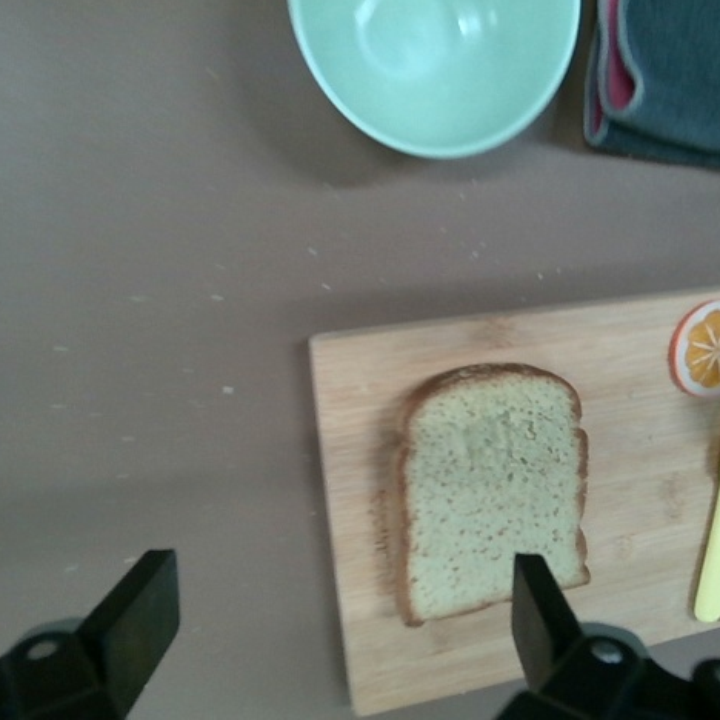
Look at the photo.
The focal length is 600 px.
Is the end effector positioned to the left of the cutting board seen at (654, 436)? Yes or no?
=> Yes.
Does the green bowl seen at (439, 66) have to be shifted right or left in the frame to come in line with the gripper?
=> left
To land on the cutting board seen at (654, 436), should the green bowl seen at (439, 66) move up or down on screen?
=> down
